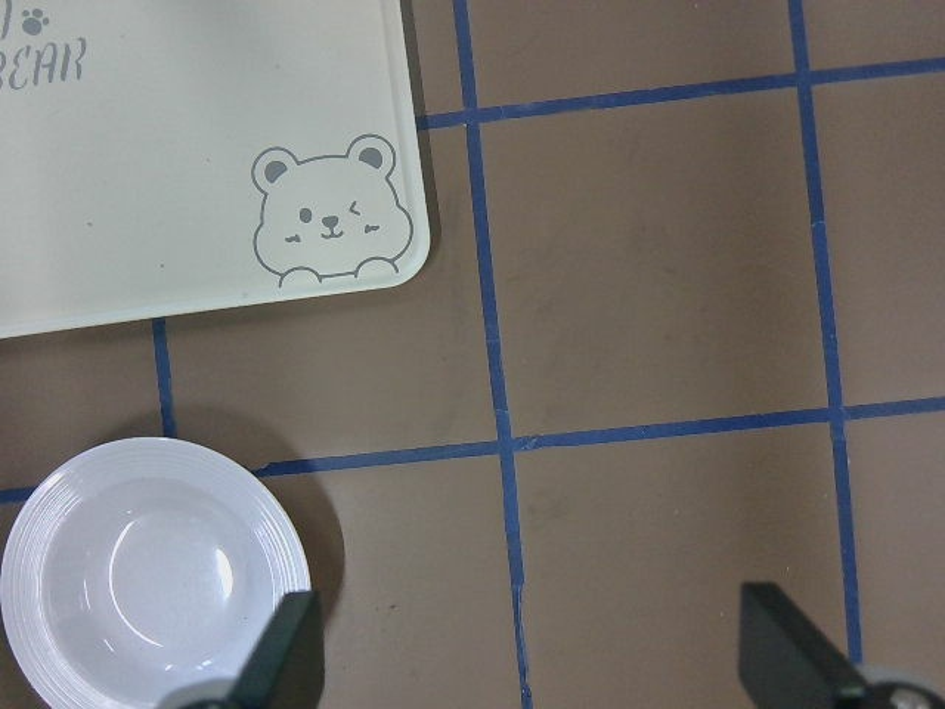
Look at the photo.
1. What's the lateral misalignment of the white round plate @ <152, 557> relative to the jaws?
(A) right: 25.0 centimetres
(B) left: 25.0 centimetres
B
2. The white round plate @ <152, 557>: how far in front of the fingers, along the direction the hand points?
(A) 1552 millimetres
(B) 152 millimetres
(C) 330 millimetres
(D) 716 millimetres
C
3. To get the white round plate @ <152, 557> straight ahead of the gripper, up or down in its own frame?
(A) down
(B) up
A
